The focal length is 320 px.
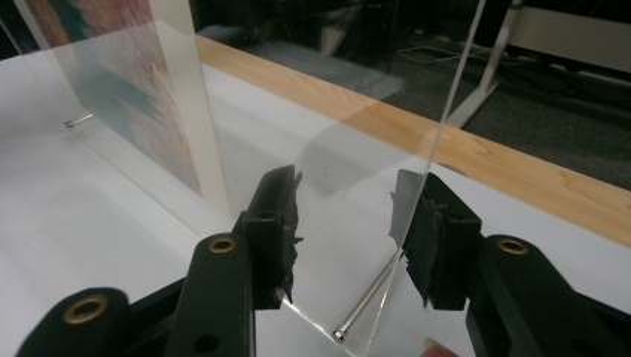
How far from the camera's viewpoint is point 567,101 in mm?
1499

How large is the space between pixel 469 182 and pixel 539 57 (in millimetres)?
1904

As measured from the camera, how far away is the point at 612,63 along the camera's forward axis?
1196 millimetres

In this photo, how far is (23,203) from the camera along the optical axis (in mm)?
250

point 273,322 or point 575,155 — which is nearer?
point 273,322

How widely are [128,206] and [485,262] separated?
0.253 metres

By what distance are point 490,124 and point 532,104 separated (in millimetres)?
298

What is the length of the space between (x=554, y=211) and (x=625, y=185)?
1.248 meters

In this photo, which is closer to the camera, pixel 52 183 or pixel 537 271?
pixel 537 271

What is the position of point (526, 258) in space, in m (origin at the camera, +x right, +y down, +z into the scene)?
(0.044, 0.016, 0.067)

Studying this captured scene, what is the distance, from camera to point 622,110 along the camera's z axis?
143.9 centimetres

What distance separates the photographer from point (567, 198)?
27.1 cm

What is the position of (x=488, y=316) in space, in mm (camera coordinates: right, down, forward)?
(38, 30, 71)

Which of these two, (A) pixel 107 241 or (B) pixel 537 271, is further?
(A) pixel 107 241

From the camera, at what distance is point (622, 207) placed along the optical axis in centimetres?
26.3

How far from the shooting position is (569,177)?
28.8cm

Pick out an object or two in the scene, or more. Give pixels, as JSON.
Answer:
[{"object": "clear panel", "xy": [454, 89]}, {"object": "metal pin", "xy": [360, 305]}]

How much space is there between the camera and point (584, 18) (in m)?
1.180
